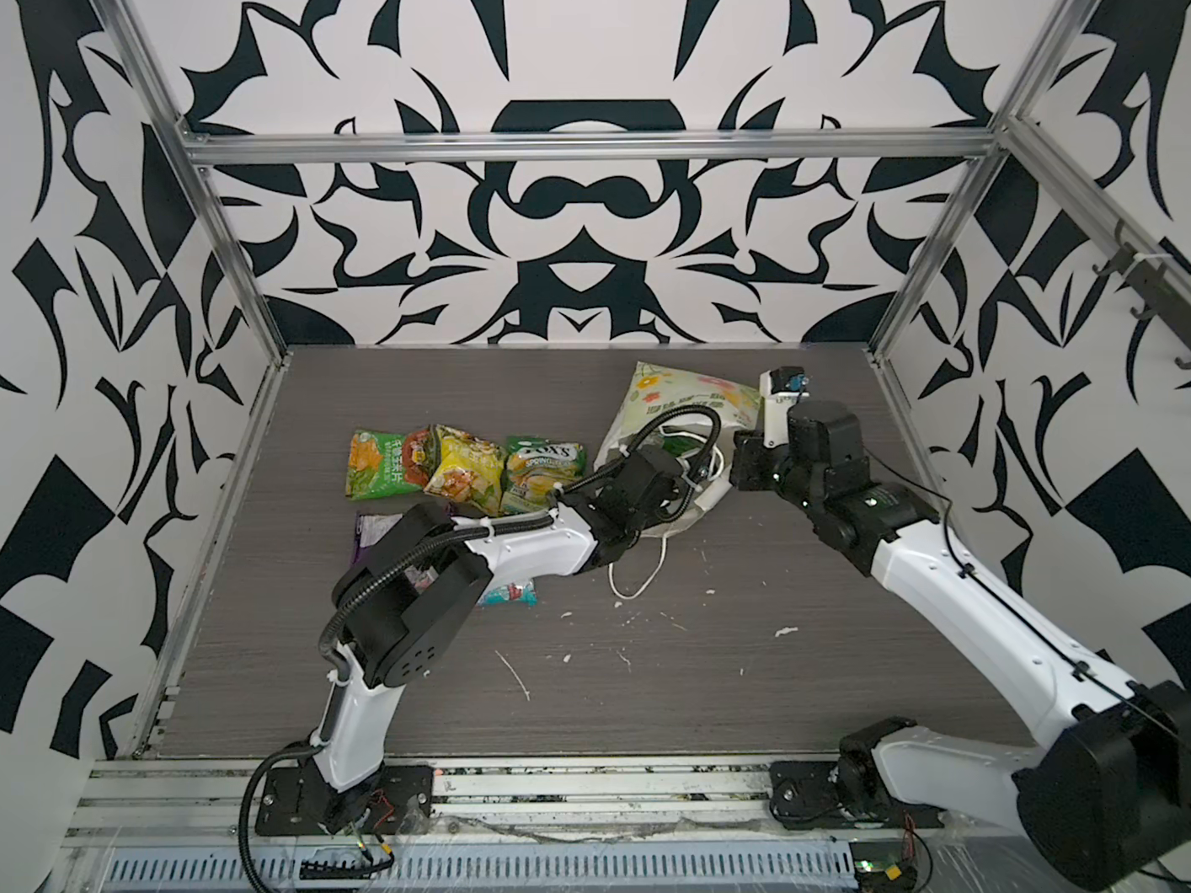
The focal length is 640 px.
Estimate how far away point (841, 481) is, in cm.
61.9
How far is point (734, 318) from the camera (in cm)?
123.0
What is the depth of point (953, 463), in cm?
106.2
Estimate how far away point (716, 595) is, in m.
0.925
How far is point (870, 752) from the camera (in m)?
0.650
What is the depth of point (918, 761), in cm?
59.3
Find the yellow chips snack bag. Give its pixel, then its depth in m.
(468, 469), 0.978 m
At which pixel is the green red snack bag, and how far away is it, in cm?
(382, 464), 102.4 cm
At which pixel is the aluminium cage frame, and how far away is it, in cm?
(1090, 211), 76.6 cm
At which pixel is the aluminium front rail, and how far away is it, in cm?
(969, 801), 53.6 cm
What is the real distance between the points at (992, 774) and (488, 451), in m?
0.727
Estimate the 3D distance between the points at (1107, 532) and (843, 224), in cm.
58.4
